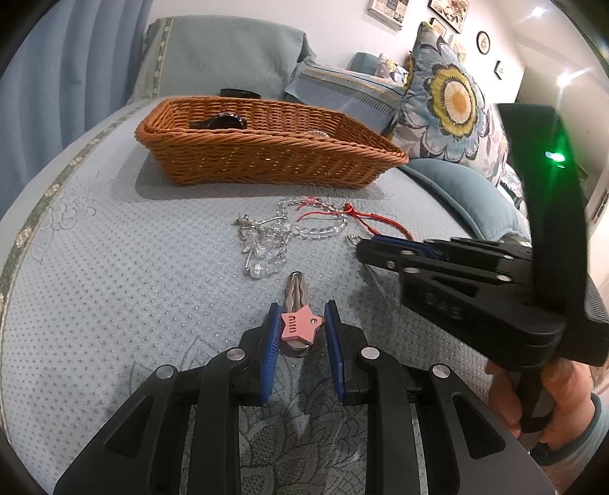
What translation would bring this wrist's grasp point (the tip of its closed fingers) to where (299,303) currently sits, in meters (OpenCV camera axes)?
(-0.002, -0.006, -0.001)

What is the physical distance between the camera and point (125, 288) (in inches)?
4.31

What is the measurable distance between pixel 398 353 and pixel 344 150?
171 mm

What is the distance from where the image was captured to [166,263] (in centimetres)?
13.1

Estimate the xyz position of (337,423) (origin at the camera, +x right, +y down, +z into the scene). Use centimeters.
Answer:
(1.7, 8.5, 9.3)

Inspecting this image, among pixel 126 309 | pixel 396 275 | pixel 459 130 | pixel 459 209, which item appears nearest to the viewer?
pixel 126 309

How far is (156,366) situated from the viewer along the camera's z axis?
8.7 cm

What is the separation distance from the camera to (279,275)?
0.494ft

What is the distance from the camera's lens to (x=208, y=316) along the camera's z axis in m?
0.116

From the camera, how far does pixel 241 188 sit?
0.703 ft

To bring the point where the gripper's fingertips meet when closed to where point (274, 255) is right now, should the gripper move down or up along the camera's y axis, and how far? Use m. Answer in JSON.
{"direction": "up", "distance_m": 0.032}

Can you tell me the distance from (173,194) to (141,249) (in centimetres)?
7.1

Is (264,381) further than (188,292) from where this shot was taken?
No

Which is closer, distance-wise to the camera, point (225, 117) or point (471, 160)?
point (225, 117)

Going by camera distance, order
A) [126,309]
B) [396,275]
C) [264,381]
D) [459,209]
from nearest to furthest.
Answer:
[264,381] < [126,309] < [396,275] < [459,209]

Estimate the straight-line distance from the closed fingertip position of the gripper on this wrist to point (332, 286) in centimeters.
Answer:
3.2

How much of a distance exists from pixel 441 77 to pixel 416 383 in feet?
1.879

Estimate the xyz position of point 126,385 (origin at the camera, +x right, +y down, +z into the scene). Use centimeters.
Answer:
(-8.5, 6.4, 7.4)

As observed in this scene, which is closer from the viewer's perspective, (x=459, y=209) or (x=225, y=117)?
(x=225, y=117)

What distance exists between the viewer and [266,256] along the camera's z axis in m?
0.156

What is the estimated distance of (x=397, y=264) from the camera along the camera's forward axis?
136mm

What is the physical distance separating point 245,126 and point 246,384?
0.240 metres

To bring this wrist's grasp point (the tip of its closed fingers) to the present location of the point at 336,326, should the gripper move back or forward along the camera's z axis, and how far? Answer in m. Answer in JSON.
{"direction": "back", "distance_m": 0.036}

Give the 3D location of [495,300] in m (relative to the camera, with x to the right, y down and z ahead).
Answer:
(0.075, 0.019, 0.068)

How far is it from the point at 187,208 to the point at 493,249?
0.778 feet

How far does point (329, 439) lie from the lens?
0.281ft

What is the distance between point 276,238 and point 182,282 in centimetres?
7.5
